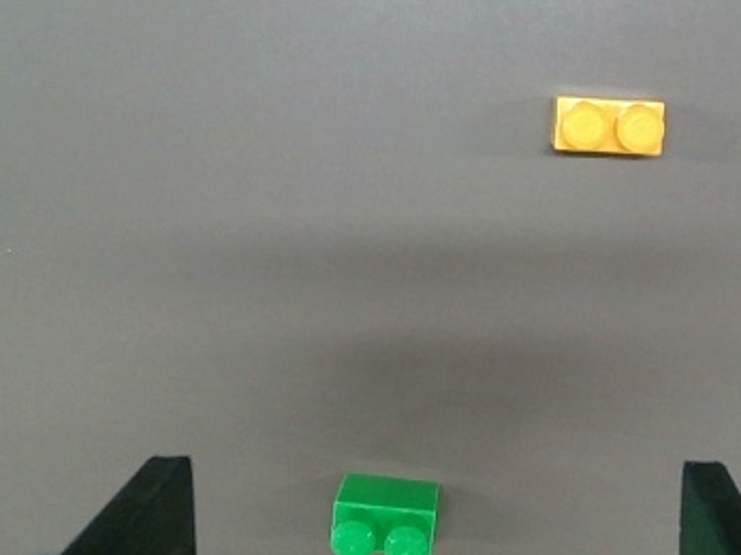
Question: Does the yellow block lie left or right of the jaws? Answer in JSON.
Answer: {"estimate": "right"}

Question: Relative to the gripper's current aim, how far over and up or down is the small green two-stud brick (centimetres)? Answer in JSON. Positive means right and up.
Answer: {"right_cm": -5.6, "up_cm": -17.8}

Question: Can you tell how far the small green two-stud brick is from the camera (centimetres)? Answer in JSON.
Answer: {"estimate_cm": 50.1}

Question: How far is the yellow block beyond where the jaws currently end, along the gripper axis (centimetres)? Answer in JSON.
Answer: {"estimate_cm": 31.3}

